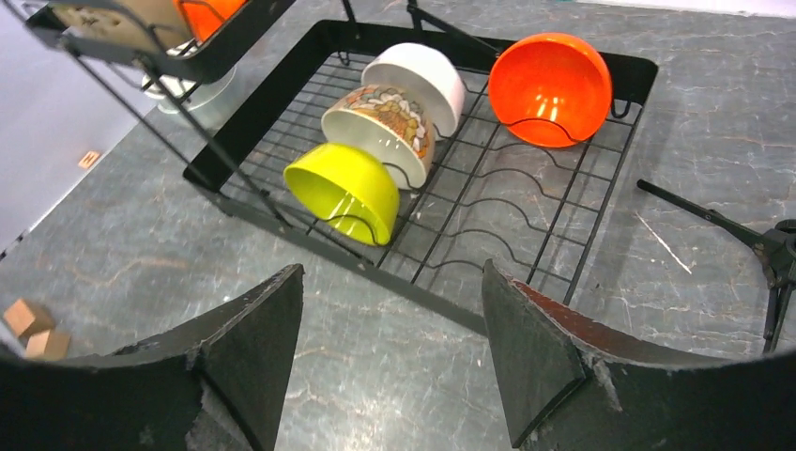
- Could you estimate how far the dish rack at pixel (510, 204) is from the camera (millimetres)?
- 401mm.
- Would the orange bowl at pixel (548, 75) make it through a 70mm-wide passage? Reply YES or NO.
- NO.
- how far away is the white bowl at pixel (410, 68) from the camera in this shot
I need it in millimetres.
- 367mm.
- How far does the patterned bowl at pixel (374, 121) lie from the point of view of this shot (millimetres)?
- 337mm.
